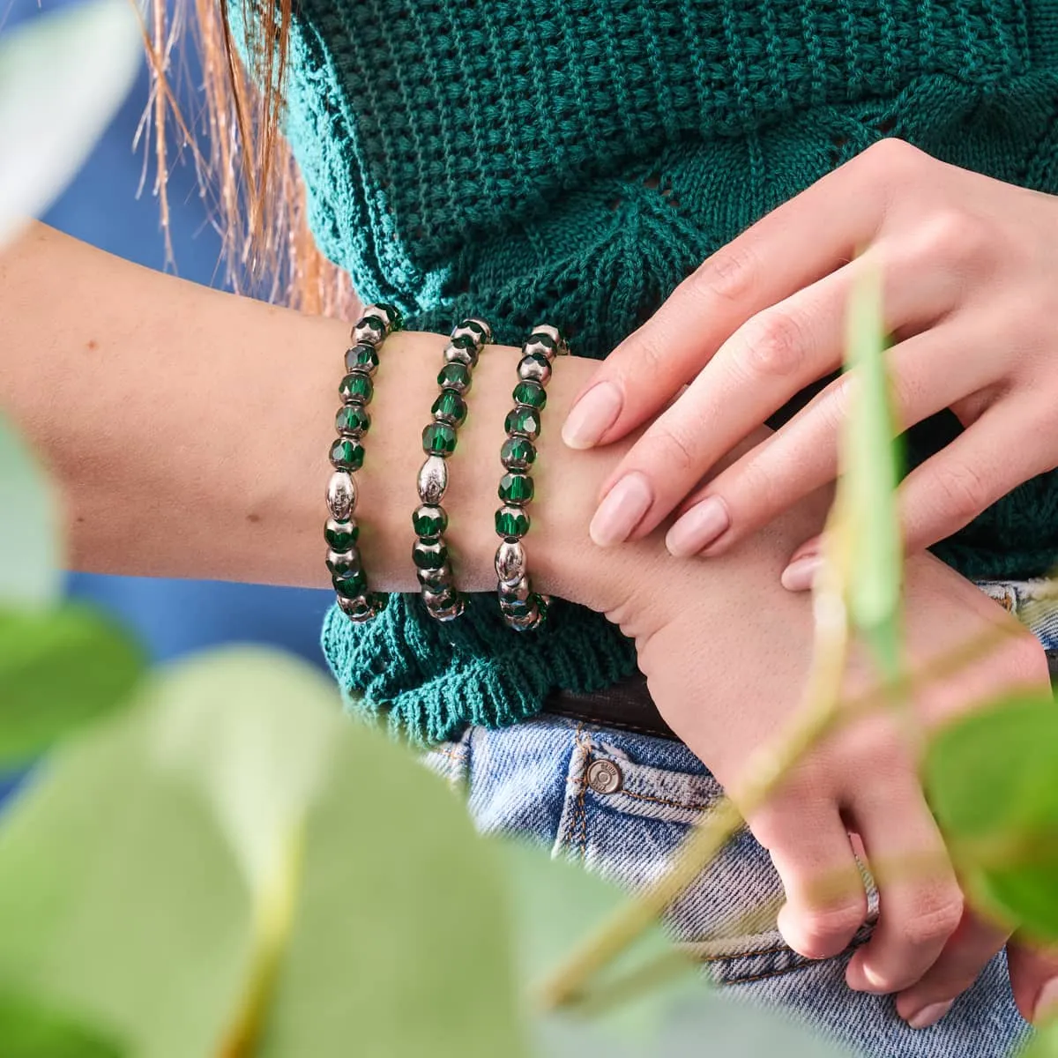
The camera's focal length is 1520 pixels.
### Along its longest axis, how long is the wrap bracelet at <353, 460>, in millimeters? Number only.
62

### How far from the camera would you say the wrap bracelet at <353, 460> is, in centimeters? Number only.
29.4

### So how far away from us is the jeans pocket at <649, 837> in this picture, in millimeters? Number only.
330

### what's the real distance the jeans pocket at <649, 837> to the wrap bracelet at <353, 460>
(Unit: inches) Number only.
4.2

